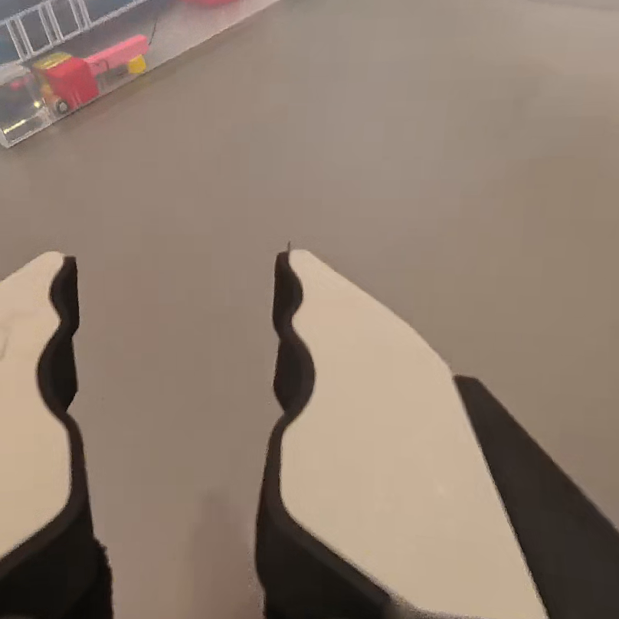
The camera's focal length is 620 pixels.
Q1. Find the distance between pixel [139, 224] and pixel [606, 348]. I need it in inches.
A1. 8.5 inches

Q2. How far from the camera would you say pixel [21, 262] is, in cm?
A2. 30.7 centimeters

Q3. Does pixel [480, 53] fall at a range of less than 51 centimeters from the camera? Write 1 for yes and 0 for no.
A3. 1

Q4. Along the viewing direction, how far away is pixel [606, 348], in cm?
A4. 23.8 centimeters

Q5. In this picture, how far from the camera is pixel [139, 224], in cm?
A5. 31.9 centimeters

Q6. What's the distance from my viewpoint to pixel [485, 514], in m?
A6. 0.078 meters

